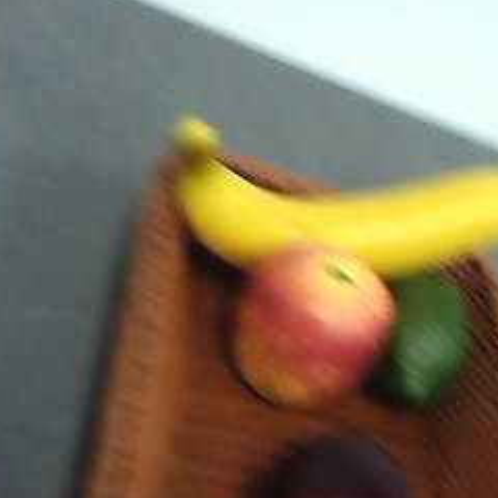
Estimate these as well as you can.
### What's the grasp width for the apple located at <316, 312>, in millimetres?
It measures about 67 millimetres.

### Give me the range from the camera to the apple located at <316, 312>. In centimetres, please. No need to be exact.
40 centimetres or so.

